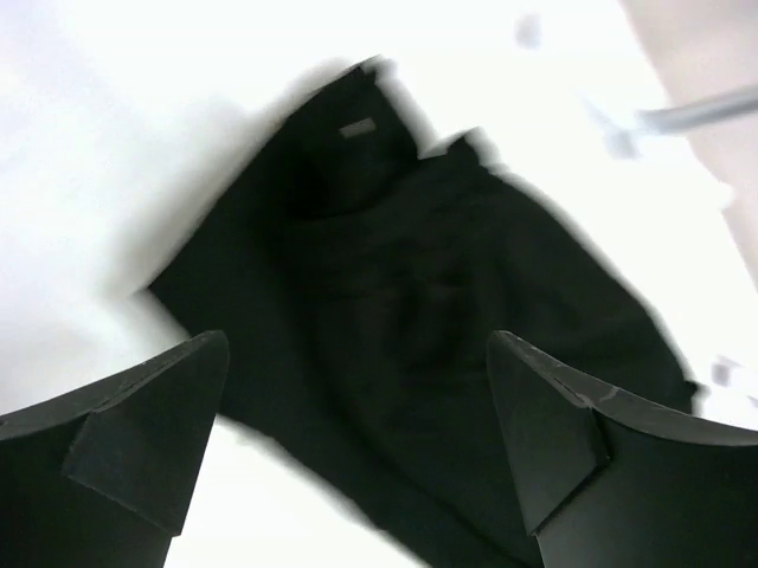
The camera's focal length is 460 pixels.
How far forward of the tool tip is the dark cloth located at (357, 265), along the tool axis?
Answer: 7.2 centimetres
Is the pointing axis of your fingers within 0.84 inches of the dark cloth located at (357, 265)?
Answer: no
